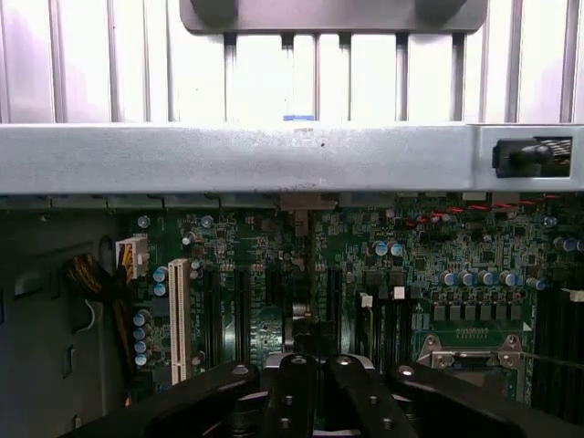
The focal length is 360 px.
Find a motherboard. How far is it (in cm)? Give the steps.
Location: (431, 278)
Edge pixels: (135, 298), (537, 298)
Size in the image = 537 − 135 = 402 px
Physical size ≈ 27.3 cm
Depth = focal length × physical size / size in the image = 360 × 27.3 / 402 = 24.4 cm
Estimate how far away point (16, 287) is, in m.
0.148
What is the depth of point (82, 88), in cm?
24.6
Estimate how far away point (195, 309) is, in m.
0.241
